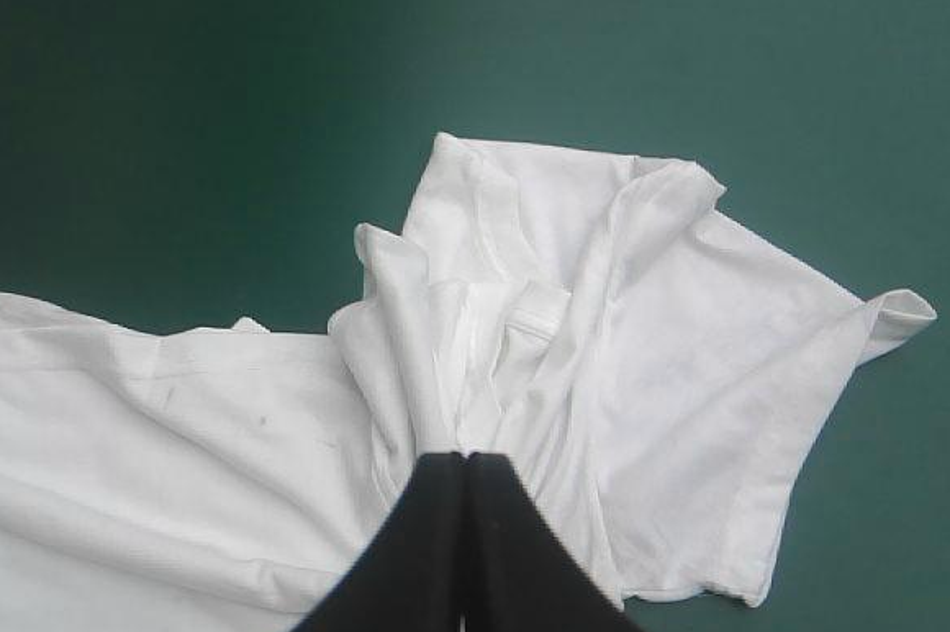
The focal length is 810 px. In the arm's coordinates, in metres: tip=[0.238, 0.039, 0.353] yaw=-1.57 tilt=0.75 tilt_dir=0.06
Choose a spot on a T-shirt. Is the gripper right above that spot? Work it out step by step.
T-shirt: pixel (621, 320)
Where the gripper would land: (483, 589)
Gap right in the picture ~ 0.070 m
Gap up in the picture ~ 0.130 m
Picture right, in the arm's axes = (cos(yaw), sin(yaw)) = (cos(-1.57), sin(-1.57)) = (0.001, -1.000)
Picture up, in the arm's axes = (-sin(yaw), cos(yaw)) = (1.000, 0.001)
Move = gap right * picture right + gap up * picture up = 0.070 * (0.001, -1.000) + 0.130 * (1.000, 0.001) = (0.130, -0.070) m
Target = tip + move = (0.238, 0.039) + (0.130, -0.070) = (0.368, -0.031) m
Distance to move = sqrt(0.130**2 + (-0.070)**2) = 0.148 m
Lined up (within 0.02 m)? 0.148 >= 0.02, so no
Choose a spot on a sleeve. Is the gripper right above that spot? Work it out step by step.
Sleeve: pixel (890, 316)
Where the gripper would land: (483, 589)
Gap right in the picture ~ 0.195 m
Gap up in the picture ~ 0.127 m
Picture right, in the arm's axes = (cos(yaw), sin(yaw)) = (cos(-1.57), sin(-1.57)) = (0.001, -1.000)
Picture up, in the arm's axes = (-sin(yaw), cos(yaw)) = (1.000, 0.001)
Move = gap right * picture right + gap up * picture up = 0.195 * (0.001, -1.000) + 0.127 * (1.000, 0.001) = (0.127, -0.195) m
Target = tip + move = (0.238, 0.039) + (0.127, -0.195) = (0.365, -0.156) m
Distance to move = sqrt(0.127**2 + (-0.195)**2) = 0.233 m
Lined up (within 0.02 m)? 0.233 >= 0.02, so no
